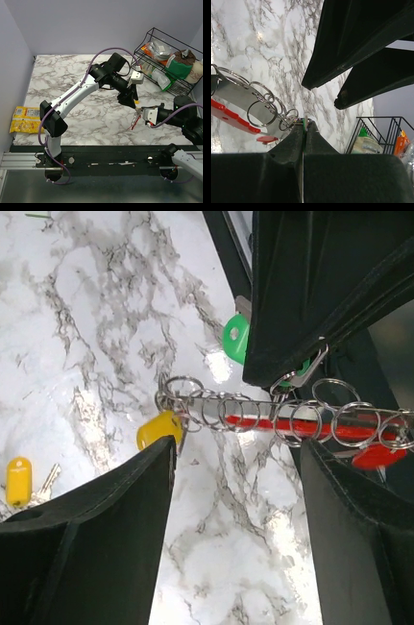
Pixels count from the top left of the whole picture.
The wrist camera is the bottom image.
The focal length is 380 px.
If the gripper moves 49 millimeters in the direction it points, is it still short of the loose key at column 19, row 482, or not? Answer in JSON.
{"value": true}
which way to nudge the arm for the loose key at column 19, row 482, left or right
Answer in JSON.
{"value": "left"}
